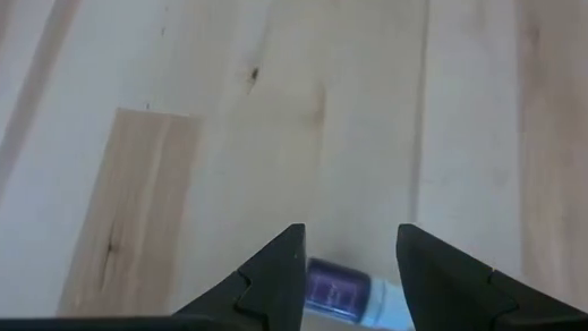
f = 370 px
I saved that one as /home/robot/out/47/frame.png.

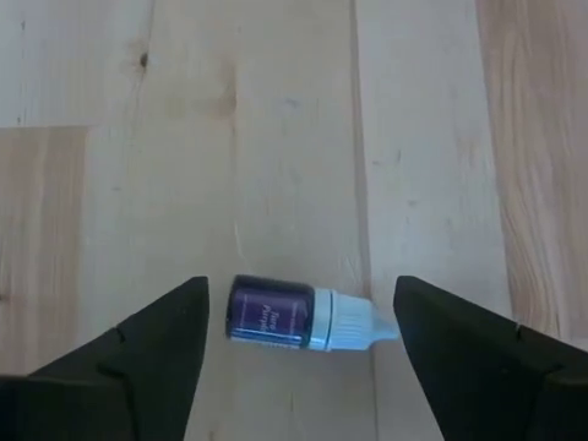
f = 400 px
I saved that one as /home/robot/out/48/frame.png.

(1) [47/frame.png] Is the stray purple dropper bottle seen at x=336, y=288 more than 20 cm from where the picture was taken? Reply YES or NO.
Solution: NO.
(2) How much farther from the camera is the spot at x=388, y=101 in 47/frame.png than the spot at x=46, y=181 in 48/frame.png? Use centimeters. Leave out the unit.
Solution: 3.5
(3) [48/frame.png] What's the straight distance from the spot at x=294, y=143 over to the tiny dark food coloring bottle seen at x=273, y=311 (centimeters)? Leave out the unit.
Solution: 5.8
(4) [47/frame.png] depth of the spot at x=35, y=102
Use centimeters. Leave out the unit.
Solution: 16.7
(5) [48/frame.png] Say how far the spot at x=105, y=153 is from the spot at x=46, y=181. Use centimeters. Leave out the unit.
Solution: 2.2
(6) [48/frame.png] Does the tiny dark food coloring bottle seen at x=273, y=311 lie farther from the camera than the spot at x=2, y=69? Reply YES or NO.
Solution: NO.
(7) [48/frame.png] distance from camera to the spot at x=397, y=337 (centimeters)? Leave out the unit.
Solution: 12.6
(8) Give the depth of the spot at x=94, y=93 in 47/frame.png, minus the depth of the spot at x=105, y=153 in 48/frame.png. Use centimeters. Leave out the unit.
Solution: 3.5
